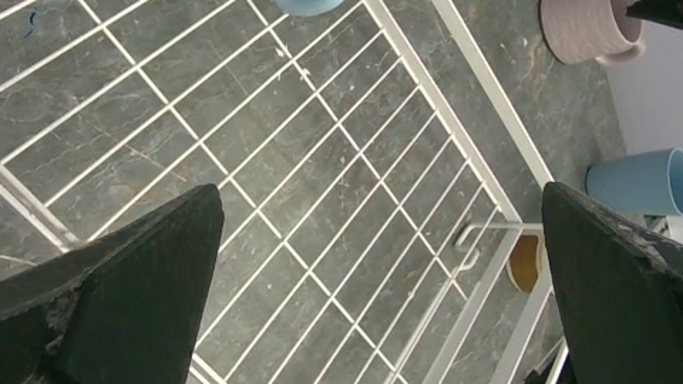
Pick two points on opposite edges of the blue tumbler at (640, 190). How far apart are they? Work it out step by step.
Real span ≈ 6.7 cm
Edges: (635, 155), (644, 213)
Span in pixels = √((644 - 635)² + (213 - 155)²) = 59 px
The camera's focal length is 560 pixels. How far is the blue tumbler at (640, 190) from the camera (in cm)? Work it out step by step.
Depth = focal length × real span / span in pixels = 560 × 6.7 / 59 = 63.6 cm
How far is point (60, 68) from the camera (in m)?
0.304
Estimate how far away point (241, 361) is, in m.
0.351
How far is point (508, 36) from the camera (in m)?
0.616
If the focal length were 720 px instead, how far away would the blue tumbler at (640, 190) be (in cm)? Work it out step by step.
Depth = focal length × real span / span in pixels = 720 × 6.7 / 59 = 81.8 cm
